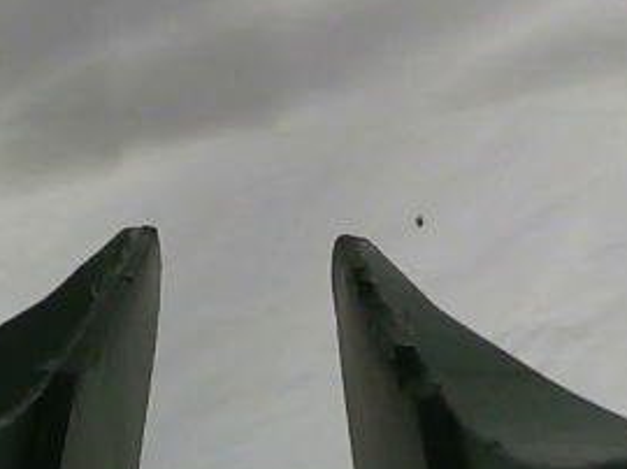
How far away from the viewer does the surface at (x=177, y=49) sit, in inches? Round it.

7 inches.

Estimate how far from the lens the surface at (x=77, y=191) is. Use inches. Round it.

7 inches.

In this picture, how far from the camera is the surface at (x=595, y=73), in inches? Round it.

8 inches.

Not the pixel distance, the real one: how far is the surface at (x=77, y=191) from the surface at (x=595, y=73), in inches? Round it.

5 inches.

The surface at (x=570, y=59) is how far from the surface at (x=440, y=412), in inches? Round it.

6 inches.

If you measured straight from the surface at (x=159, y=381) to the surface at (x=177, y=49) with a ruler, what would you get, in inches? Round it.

4 inches.

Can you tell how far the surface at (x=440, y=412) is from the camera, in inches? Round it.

3 inches.

